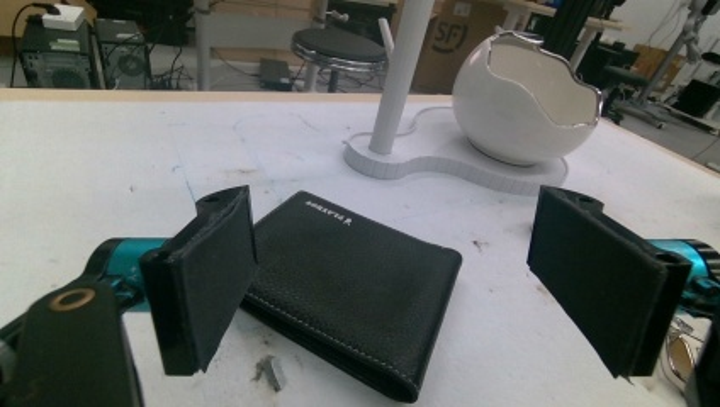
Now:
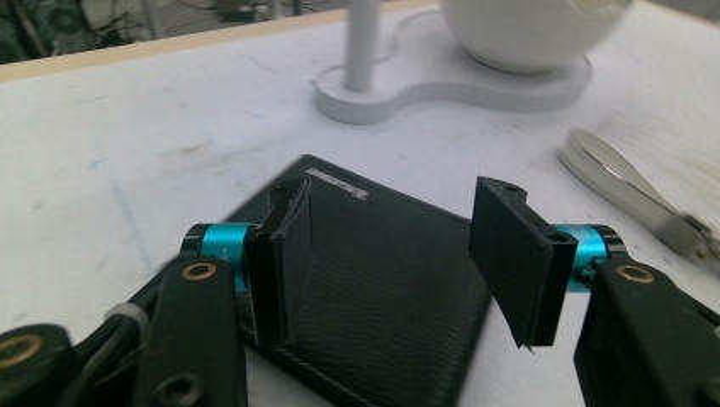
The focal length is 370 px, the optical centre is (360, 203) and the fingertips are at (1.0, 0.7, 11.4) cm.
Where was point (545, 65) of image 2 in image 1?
[530, 160]
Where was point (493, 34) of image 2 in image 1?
[489, 130]
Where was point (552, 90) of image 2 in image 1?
[533, 180]
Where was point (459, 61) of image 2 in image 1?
[462, 147]
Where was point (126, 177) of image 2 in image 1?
[197, 181]
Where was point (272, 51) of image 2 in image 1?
[316, 114]
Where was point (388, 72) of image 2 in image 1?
[404, 144]
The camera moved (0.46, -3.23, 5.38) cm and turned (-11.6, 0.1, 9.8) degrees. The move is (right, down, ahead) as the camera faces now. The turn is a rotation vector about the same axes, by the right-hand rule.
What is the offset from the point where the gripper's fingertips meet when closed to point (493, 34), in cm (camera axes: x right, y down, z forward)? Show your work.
Match in image 1: (489, 130)
Lens distortion: small
Corrected for the turn = (489, 130) rotated by (11.6, -0.1, -9.8) degrees = (475, 25)
Disparity in x = 475 − 493 = -18 px
Pixels from centre = 475 − 360 = 115 px
Depth = (focal length × move right − pixels from centre × move ahead) / disparity = (370 × 0.46 − 115 × 5.38) / (-18) = (170.2 − 618.7) / (-18) = -448.5 / (-18) = 24.9 cm
Right of the camera = (x − centre x) × depth / focal length = (493 − 360) × 24.9 / 370 = 9.0 cm
Down from the camera = (y − centre y) × depth / focal length = (34 − 203) × 24.9 / 370 = -11.4 cm
From the fingertips = (right, down, depth) − fingertips = (9.0, -11.4, 24.9) − (1.0, 0.7, 11.4) = (8.0, -12.1, 13.5) cm
Between the fingers? no
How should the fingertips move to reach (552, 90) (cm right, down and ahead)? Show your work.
Match in image 1: (533, 180)
Lens distortion: small
Corrected for the turn = (533, 180) rotated by (11.6, -0.1, -9.8) degrees = (526, 72)
Disparity in x = 526 − 552 = -26 px
Pixels from centre = 526 − 360 = 166 px
Depth = (focal length × move right − pixels from centre × move ahead) / disparity = (370 × 0.46 − 166 × 5.38) / (-26) = (170.2 − 893.08) / (-26) = -722.88 / (-26) = 27.8 cm
Right of the camera ≈ 14.6 cm
Down from the camera ≈ -8.6 cm
From the fingertips = (right, down, depth) − fingertips = (14.6, -8.6, 27.8) − (1.0, 0.7, 11.4) = (13.6, -9.3, 16.4) cm
Between the fingers? no
